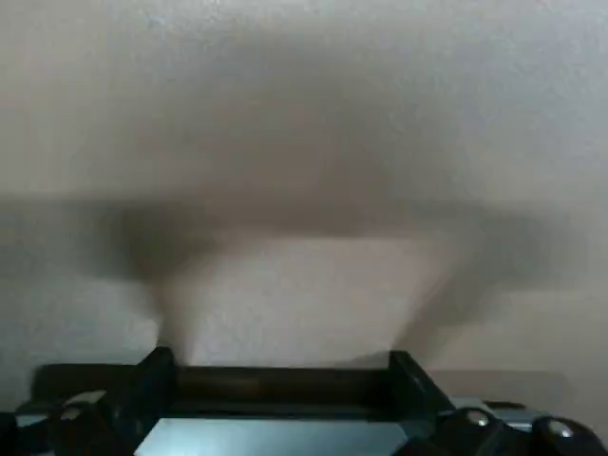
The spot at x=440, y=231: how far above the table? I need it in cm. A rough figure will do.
0cm.

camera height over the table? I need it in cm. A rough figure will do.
12cm.

